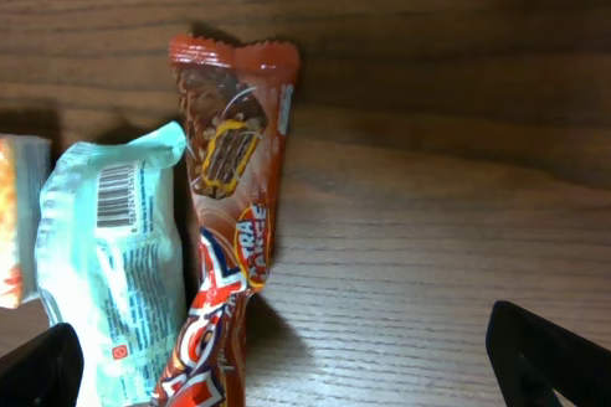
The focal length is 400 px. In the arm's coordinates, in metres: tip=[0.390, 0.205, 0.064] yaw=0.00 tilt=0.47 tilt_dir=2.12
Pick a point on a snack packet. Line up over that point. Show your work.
Snack packet: pixel (235, 81)
Where the gripper would land: (317, 281)
Error right in the image: about -0.028 m
Error up in the image: about 0.078 m
Image right, in the arm's axes = (cos(yaw), sin(yaw)) = (cos(0.00), sin(0.00)) = (1.000, 0.000)
Image up, in the arm's axes = (-sin(yaw), cos(yaw)) = (0.000, 1.000)
Move = error right * image right + error up * image up = -0.028 * (1.000, 0.000) + 0.078 * (0.000, 1.000) = (-0.028, 0.078) m
New position = tip + move = (0.390, 0.205) + (-0.028, 0.078) = (0.362, 0.283) m
Distance to move = sqrt((-0.028)^2 + 0.078^2) = 0.083 m
Lined up to begin with (within 0.02 m)? 0.083 >= 0.02, so no
